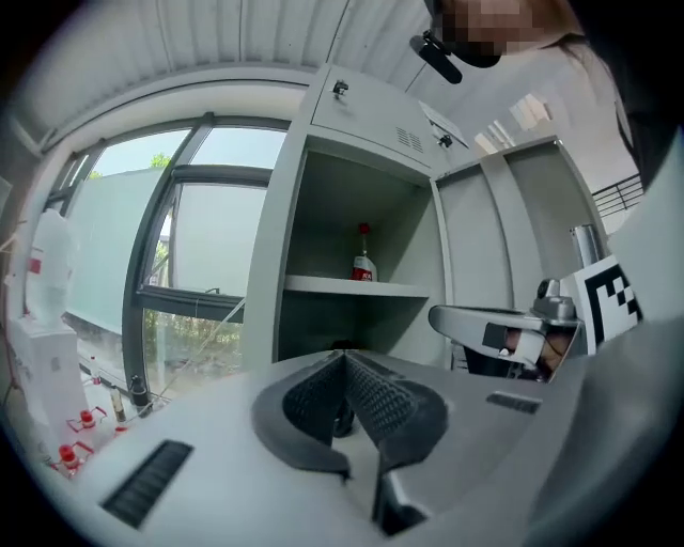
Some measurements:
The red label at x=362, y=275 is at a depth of 46.5 centimeters.
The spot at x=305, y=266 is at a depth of 55.2 centimeters.
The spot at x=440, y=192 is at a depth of 26.8 centimeters.
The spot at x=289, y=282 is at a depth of 21.0 centimeters.
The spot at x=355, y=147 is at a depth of 22.5 centimeters.
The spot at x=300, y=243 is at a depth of 55.8 centimeters.
